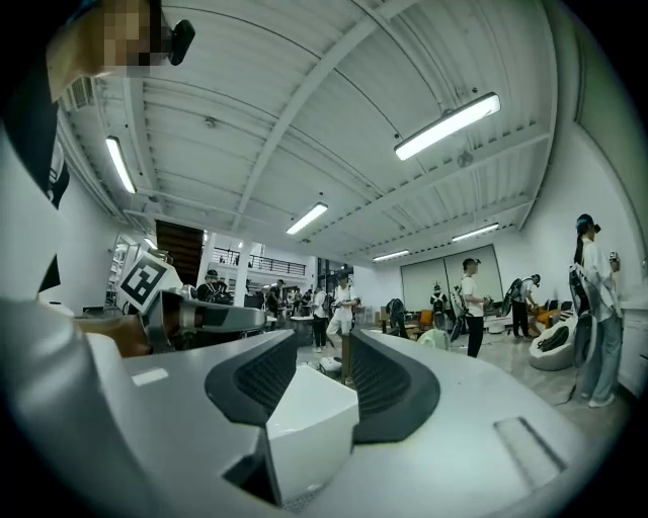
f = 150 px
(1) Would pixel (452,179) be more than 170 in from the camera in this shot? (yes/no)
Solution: no
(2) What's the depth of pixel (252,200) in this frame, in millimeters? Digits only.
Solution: 2554
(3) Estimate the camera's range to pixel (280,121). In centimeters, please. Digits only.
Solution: 116.1
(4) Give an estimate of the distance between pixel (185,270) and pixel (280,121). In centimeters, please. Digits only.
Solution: 463.2
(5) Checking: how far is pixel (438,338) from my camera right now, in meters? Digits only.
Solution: 1.363
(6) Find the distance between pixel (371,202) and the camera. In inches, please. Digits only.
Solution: 101.7
